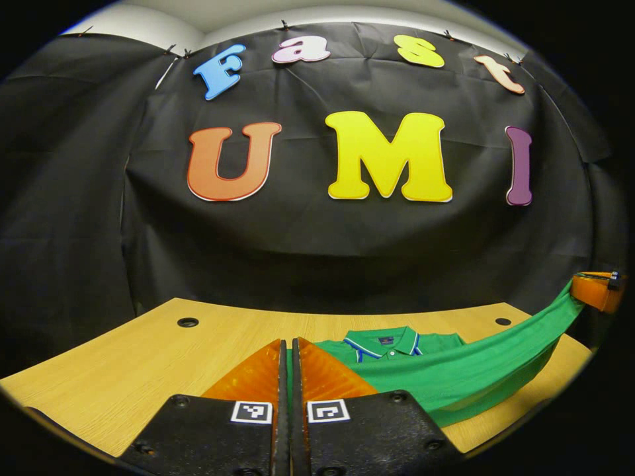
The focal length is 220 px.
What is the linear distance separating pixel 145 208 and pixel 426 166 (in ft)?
2.928

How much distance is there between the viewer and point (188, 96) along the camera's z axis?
54.4 cm

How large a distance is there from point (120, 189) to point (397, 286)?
980 mm

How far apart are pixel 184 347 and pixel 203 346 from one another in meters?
0.041

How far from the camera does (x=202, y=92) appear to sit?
55.3 centimetres

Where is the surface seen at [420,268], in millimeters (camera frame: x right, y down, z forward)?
(290, 92, 539)

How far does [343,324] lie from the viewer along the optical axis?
48.2 cm

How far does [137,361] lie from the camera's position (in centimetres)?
21.0

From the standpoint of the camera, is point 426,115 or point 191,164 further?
point 191,164

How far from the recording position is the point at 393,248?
53.3cm

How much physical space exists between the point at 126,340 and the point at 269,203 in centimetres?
53.7

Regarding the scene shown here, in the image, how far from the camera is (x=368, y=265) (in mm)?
552

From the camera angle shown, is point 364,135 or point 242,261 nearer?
point 364,135

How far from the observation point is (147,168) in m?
0.513

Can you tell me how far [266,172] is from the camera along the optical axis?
560mm

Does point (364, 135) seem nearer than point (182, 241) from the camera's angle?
Yes

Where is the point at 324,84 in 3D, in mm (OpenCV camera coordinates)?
(44, -549, 505)

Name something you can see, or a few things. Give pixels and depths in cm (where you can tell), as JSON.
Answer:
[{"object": "green polo shirt", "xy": [463, 377]}, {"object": "wooden table", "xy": [145, 369], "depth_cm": 19.8}, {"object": "striped collar", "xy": [383, 344], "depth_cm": 36.5}]
